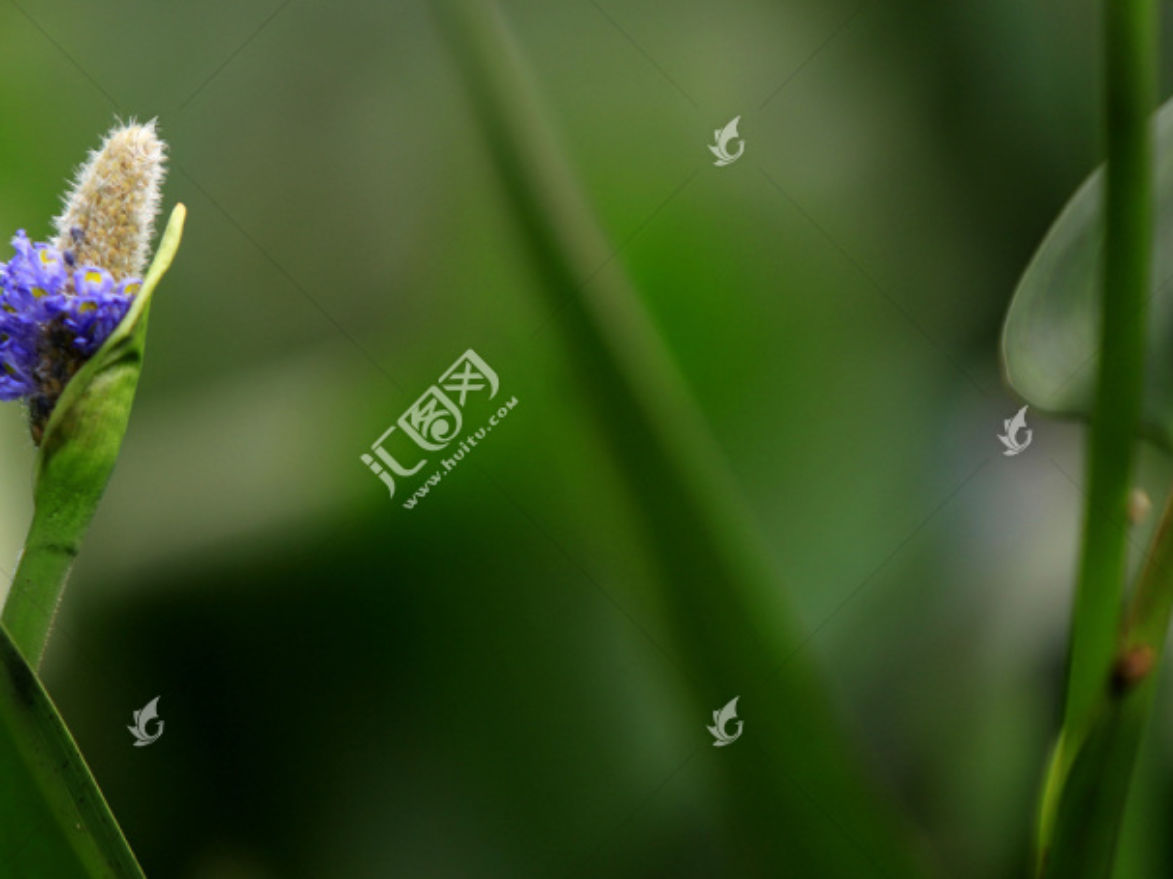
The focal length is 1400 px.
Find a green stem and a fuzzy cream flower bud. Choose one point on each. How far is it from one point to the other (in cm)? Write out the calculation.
Green stem: at (1112, 740), depth ~ 25.1 cm
Fuzzy cream flower bud: at (114, 203), depth ~ 26.5 cm
Difference in the image plane ~ 20.7 cm
Depth difference = 26.5 - 25.1 = 1.4 cm
Total distance = sqrt(difference in the image plane**2 + depth difference**2) = sqrt(20.7**2 + 1.4**2) = 20.7 cm
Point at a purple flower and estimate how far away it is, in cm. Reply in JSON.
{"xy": [45, 325], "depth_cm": 25.2}
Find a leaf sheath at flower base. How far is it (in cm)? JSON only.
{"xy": [82, 460], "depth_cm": 23.3}
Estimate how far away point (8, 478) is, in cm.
39.6
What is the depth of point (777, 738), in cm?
23.3
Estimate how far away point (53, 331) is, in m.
0.253
